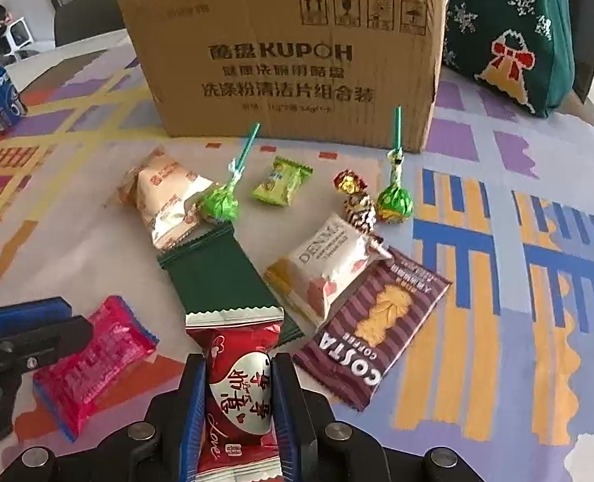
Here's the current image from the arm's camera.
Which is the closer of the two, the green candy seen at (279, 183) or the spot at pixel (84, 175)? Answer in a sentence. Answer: Looking at the green candy seen at (279, 183) and the spot at pixel (84, 175), the camera sits closer to the green candy seen at (279, 183).
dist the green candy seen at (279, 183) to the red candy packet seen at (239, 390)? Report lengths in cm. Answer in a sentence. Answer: The estimated distance from the red candy packet seen at (239, 390) to the green candy seen at (279, 183) is 16.4 centimetres.
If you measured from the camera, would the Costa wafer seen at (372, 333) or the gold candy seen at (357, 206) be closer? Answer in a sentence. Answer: When the Costa wafer seen at (372, 333) and the gold candy seen at (357, 206) are compared by distance to the camera, the closer is the Costa wafer.
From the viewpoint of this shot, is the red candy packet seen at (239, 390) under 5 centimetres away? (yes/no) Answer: No.
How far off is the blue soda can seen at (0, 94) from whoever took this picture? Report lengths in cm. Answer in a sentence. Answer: The blue soda can seen at (0, 94) is at a depth of 35.1 centimetres.
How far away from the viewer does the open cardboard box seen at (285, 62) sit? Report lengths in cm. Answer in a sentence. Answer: In camera coordinates, the open cardboard box seen at (285, 62) has a depth of 23.0 centimetres.
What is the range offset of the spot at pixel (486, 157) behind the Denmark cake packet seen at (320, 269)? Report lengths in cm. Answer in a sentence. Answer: The spot at pixel (486, 157) sits deeper in the scene than the Denmark cake packet seen at (320, 269), by 9.3 centimetres.
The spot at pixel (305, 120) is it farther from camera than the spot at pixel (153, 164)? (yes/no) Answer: Yes.
